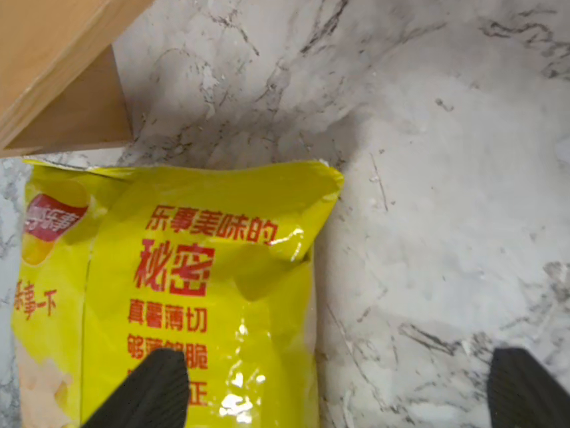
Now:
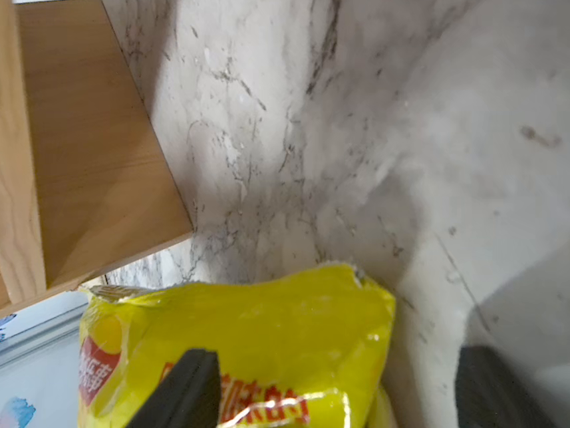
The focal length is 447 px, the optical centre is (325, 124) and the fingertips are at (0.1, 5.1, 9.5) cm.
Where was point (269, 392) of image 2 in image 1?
[254, 220]
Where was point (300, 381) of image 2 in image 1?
[274, 217]
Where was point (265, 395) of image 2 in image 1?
[251, 222]
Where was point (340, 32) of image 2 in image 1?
[341, 20]
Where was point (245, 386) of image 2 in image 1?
[235, 217]
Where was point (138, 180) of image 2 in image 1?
[94, 83]
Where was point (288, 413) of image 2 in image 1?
[261, 237]
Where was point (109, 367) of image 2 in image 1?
[76, 215]
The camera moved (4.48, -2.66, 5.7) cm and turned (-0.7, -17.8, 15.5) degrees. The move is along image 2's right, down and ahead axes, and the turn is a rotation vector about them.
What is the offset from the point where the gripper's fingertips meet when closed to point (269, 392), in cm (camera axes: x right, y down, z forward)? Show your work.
Match in image 1: (254, 220)
Lens distortion: small
Without the rotation = (254, 220) rotated by (0.7, 17.8, -15.5) degrees = (420, 212)
Parallax in y = 212 - 392 = -180 px
Pixels from centre = 212 - 124 = 88 px
Depth = (focal length * move down - pixels from centre * move ahead) / parallax = (447 * (-2.66) - 88 * 5.7) / (-180) = (-1189.02 - 501.6) / (-180) = -1690.62 / (-180) = 9.4 cm
Right of the camera ≈ -1.2 cm
Down from the camera ≈ 5.3 cm
Offset = (right, down, depth) - fingertips = (-1.2, 5.3, 9.4) - (0.1, 5.1, 9.5) = (-1.3, 0.2, -0.1) cm
Between the fingers? yes
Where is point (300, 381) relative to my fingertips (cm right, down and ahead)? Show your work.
Match in image 1: (274, 217)
Lens distortion: small
Without the rotation = (274, 217) rotated by (0.7, 17.8, -15.5) degrees = (439, 205)
Parallax in y = 205 - 381 = -176 px
Pixels from centre = 205 - 124 = 81 px
Depth = (focal length * move down - pixels from centre * move ahead) / parallax = (447 * (-2.66) - 81 * 5.7) / (-176) = (-1189.02 - 461.7) / (-176) = -1650.72 / (-176) = 9.4 cm
Right of the camera ≈ -0.5 cm
Down from the camera ≈ 5.0 cm
Offset = (right, down, depth) - fingertips = (-0.5, 5.0, 9.4) - (0.1, 5.1, 9.5) = (-0.6, -0.1, -0.1) cm
Between the fingers? yes
